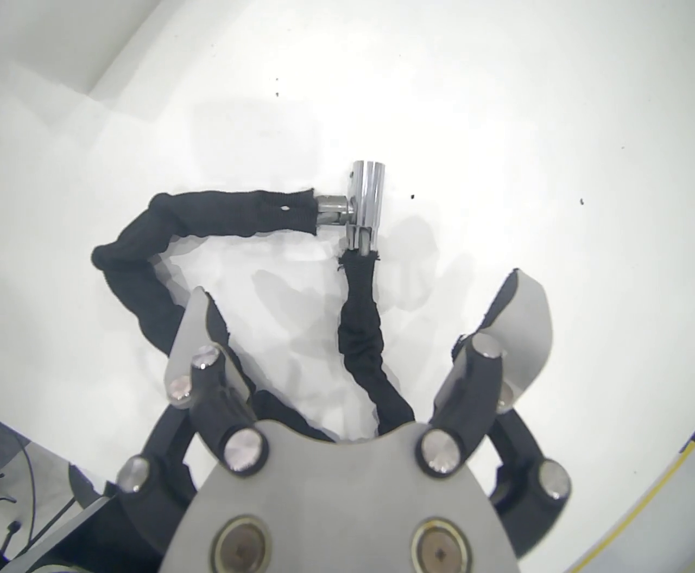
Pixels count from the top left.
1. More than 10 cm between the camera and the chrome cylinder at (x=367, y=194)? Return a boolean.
True
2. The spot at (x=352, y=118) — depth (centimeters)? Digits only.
14.6
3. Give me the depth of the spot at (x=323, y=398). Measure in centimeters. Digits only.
18.3
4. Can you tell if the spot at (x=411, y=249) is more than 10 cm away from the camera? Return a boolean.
True
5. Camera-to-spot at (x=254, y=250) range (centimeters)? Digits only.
15.5
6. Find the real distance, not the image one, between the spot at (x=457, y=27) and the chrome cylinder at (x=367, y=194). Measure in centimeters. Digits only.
11.4
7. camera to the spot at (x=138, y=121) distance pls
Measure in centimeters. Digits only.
13.4
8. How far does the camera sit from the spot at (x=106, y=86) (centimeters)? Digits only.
12.8
